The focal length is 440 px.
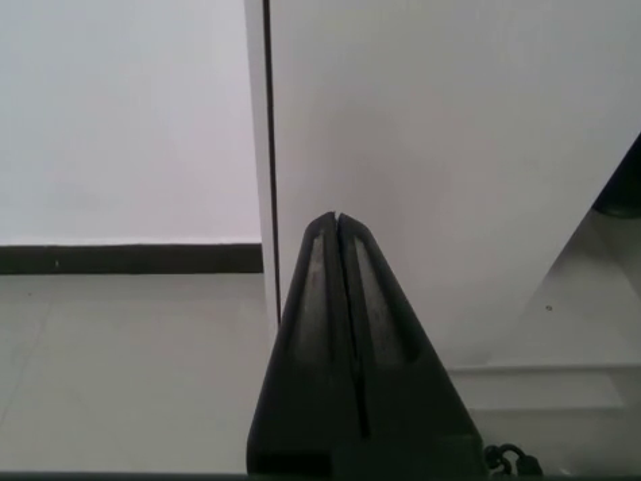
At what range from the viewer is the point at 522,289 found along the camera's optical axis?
0.438m

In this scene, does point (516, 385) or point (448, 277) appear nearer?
point (448, 277)

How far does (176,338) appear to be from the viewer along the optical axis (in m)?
0.745

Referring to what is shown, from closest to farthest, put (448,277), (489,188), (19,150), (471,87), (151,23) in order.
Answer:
(471,87) < (489,188) < (448,277) < (151,23) < (19,150)

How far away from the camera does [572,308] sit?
2.129ft

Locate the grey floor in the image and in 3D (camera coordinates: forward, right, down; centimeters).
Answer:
(60, 364), at (70.3, -43.3, 20.5)

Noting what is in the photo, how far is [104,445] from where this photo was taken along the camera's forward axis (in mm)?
623

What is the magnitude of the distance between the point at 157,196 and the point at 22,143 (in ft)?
0.670

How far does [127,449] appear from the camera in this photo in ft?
2.036

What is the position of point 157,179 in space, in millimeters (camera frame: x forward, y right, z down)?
(683, -259, -97)

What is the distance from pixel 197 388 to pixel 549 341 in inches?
20.66

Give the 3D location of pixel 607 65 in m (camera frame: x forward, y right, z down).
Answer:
(0.272, 0.173, -0.105)

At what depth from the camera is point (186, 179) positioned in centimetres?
68.6

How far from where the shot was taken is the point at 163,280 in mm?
823

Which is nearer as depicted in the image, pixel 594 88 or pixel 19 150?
pixel 594 88

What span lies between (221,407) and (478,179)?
531 millimetres

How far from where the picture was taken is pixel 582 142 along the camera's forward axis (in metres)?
0.313

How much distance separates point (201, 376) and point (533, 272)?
0.520 metres
